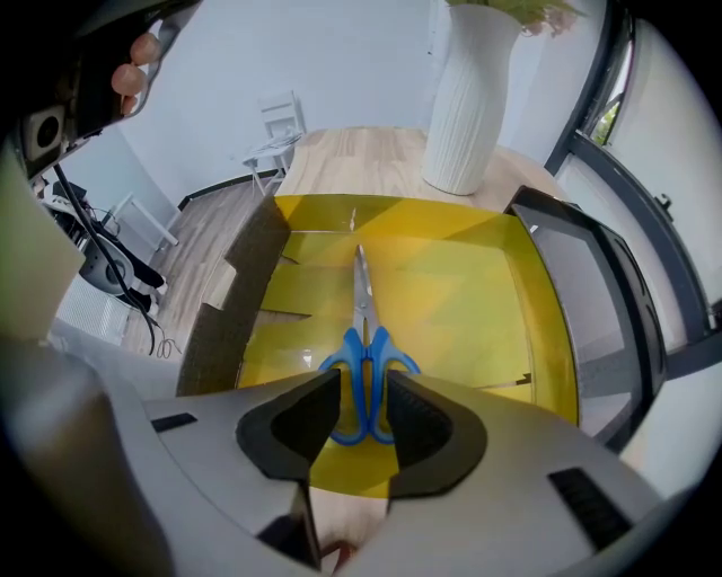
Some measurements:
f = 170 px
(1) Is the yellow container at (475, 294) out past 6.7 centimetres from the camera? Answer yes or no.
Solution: Yes.
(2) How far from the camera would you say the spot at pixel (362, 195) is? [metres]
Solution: 0.138 metres.
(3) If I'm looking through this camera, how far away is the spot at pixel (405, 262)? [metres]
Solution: 0.155 metres.
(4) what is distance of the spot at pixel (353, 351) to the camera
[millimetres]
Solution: 121 millimetres.
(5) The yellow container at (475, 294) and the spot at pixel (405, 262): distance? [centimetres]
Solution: 7.1 centimetres.
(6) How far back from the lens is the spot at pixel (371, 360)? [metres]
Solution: 0.121 metres.
